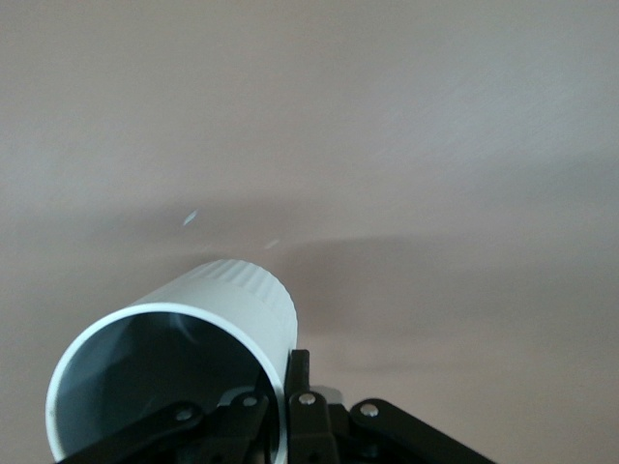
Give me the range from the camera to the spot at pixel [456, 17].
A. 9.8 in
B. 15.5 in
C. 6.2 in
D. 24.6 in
A. 9.8 in

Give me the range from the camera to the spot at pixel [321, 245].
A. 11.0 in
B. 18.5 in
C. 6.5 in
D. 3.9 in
A. 11.0 in

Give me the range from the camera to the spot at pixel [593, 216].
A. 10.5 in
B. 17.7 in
A. 10.5 in

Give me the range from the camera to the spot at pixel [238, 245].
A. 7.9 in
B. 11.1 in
B. 11.1 in

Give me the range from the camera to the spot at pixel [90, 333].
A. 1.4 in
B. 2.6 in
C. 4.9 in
C. 4.9 in

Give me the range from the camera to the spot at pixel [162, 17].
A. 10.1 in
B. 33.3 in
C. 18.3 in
A. 10.1 in

